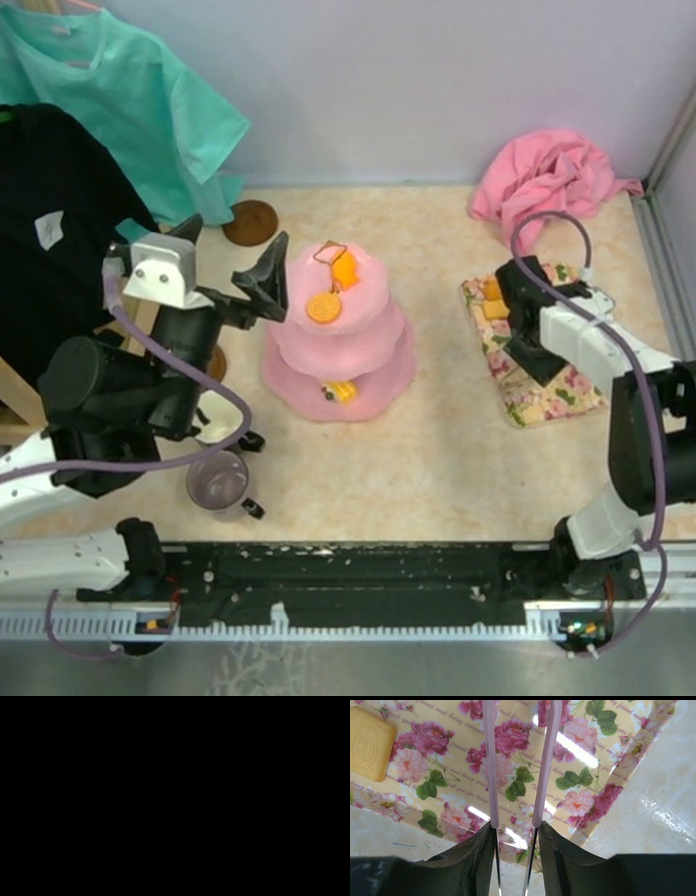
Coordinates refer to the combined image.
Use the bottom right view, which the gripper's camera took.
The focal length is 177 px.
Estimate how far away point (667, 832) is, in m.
0.202
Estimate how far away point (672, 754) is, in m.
0.172
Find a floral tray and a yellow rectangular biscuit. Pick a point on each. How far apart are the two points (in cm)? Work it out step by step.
Floral tray: at (594, 753), depth ≈ 16.6 cm
Yellow rectangular biscuit: at (368, 742), depth ≈ 14.9 cm
Difference across the image ≈ 20.1 cm
Depth difference = 16.6 - 14.9 = 1.7 cm
Total distance = sqrt(difference across the image^2 + depth difference^2) = sqrt(20.1^2 + 1.7^2) = 20.2 cm
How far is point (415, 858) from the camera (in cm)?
20.6
